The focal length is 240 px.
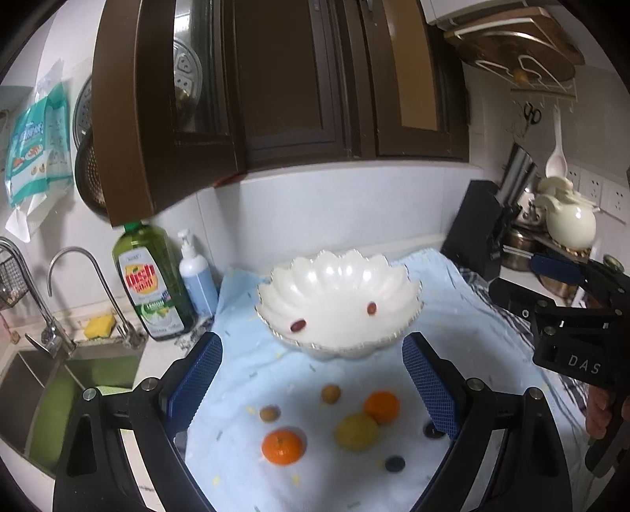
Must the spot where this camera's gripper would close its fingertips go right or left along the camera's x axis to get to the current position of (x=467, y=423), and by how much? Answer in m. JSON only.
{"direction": "right", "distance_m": 0.047}

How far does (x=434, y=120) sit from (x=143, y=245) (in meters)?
0.766

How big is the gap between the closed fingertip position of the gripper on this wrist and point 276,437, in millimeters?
180

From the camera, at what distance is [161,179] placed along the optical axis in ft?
0.560

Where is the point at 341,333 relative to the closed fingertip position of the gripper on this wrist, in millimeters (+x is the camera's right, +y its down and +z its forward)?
(51, 76, 266)

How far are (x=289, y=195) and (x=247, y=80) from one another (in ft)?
1.120

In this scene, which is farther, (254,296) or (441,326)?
(254,296)

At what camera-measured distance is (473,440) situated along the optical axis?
4.2 cm

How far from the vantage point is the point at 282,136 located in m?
0.543

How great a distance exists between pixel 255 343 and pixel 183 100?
448mm

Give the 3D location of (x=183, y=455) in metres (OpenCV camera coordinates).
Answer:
(-0.164, 0.240, 0.206)

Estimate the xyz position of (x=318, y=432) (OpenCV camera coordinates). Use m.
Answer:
(0.008, 0.203, 0.248)

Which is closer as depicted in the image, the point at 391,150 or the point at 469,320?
the point at 469,320

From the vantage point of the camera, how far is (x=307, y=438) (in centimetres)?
24.2

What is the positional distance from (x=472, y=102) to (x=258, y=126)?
25.47 inches

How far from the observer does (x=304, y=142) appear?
563mm

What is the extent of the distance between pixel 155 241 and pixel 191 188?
184 mm

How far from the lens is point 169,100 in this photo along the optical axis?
0.537 ft

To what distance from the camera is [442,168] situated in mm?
526

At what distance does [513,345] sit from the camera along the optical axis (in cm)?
29.2

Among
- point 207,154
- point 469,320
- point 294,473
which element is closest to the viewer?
point 294,473

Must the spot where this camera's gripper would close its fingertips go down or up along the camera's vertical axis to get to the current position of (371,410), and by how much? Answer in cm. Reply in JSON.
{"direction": "down", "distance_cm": 13.3}

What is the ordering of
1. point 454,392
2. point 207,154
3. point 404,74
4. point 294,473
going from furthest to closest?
point 404,74
point 207,154
point 294,473
point 454,392

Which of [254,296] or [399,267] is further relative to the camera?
[254,296]

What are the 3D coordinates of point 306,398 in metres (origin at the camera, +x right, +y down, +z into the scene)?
(-0.008, 0.178, 0.295)

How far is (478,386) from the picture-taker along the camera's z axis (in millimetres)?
65

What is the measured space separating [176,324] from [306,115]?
0.573 meters
